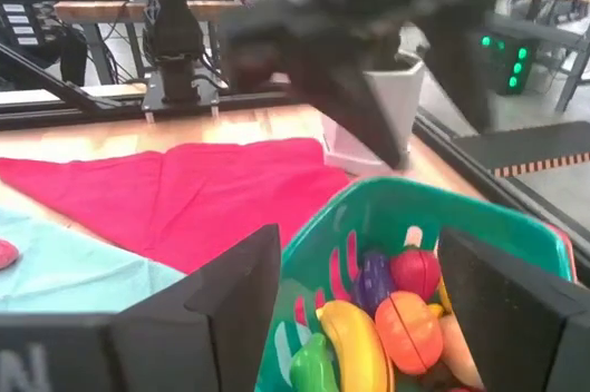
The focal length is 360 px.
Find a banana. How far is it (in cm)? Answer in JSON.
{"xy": [347, 324], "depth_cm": 26.1}
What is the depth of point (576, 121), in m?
2.84
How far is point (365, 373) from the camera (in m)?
0.23
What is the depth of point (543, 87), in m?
3.34
